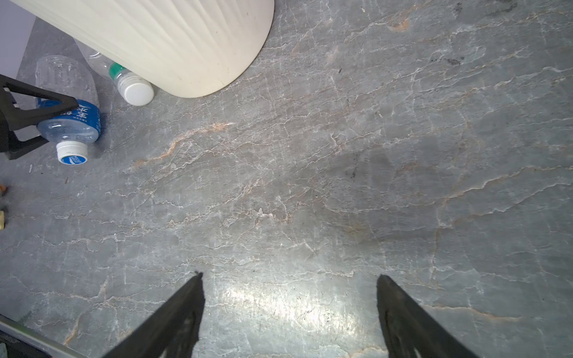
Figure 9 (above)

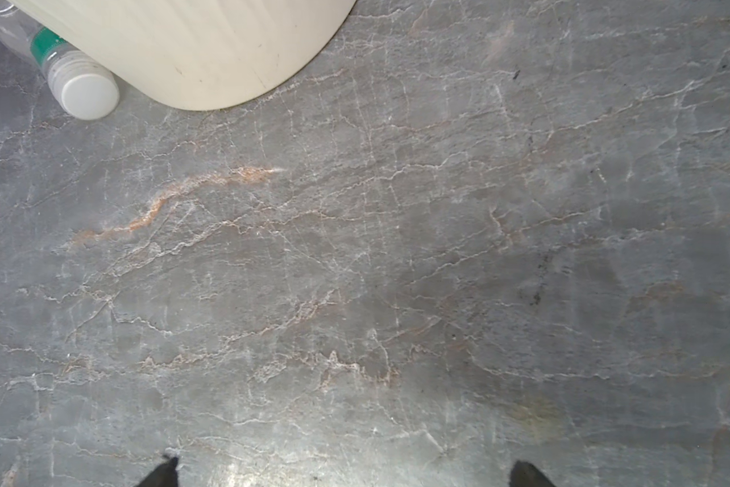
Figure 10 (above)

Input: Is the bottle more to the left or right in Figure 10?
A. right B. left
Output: B
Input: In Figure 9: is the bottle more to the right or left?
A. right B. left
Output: B
